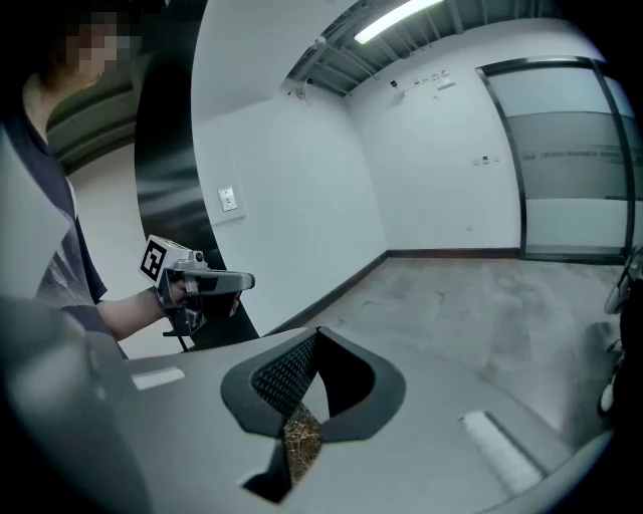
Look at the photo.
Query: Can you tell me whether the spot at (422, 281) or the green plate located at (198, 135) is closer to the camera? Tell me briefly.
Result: I don't see any green plate in this image.
